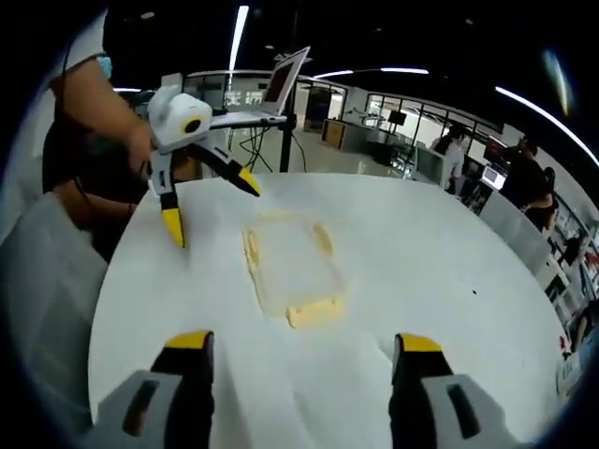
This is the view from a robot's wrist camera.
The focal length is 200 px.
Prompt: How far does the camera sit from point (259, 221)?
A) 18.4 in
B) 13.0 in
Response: B) 13.0 in

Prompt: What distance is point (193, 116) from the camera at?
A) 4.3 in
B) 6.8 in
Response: B) 6.8 in

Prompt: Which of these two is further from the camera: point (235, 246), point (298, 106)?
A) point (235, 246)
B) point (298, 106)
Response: B) point (298, 106)

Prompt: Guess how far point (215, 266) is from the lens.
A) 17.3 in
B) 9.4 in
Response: B) 9.4 in

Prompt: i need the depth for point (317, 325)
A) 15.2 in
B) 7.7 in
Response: B) 7.7 in

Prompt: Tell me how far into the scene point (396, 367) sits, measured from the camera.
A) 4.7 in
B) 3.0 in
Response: B) 3.0 in

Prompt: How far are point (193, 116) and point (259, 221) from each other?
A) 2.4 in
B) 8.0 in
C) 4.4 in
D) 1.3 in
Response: B) 8.0 in

